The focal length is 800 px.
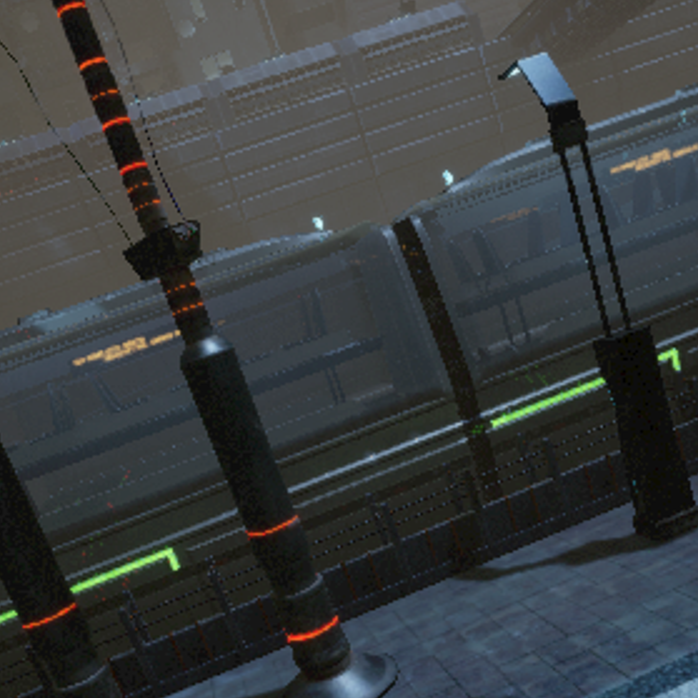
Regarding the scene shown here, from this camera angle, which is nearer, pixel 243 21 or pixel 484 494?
pixel 484 494

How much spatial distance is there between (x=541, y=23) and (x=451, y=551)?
30.2 meters

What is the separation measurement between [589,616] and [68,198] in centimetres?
3066

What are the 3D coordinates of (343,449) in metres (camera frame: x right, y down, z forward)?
(-0.07, 1.54, 11.66)

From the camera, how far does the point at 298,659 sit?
8.05 metres

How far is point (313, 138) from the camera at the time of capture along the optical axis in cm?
3636

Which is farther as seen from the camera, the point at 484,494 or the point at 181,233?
the point at 484,494

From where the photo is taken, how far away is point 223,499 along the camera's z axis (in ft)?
37.0

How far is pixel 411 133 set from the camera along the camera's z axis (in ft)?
122

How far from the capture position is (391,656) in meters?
8.53

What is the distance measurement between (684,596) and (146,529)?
705cm

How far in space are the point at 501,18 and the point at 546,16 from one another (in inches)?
625

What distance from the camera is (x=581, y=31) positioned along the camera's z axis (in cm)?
3442

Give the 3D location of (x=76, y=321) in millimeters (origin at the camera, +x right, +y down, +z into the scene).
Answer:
(-3945, -275, 11918)

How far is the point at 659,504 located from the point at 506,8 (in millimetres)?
45955

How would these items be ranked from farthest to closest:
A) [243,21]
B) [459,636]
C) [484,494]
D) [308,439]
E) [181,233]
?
[243,21] > [308,439] > [484,494] > [459,636] > [181,233]

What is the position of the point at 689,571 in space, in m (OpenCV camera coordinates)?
(3.68, 2.44, 8.34)

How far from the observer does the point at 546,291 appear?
65.1 ft

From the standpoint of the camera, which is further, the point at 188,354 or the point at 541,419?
the point at 541,419

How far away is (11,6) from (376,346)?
130 ft

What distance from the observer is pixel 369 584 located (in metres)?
10.2

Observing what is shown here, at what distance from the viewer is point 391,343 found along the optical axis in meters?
13.9

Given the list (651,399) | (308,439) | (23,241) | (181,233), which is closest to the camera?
(181,233)
